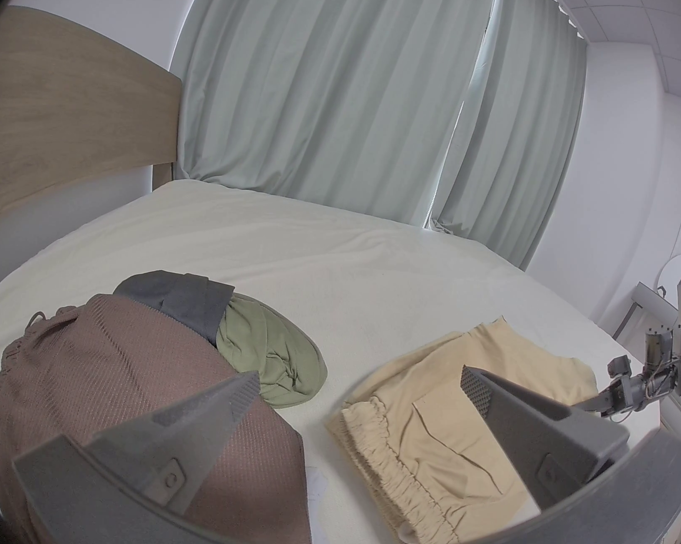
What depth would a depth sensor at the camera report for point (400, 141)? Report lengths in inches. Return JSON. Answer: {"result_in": 40.0}
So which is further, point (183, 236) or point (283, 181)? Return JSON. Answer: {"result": "point (283, 181)"}
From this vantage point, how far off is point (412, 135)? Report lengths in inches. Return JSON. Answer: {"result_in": 39.6}
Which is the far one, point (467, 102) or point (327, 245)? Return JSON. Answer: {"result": "point (467, 102)"}
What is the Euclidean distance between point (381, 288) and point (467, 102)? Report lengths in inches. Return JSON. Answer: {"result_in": 51.6}
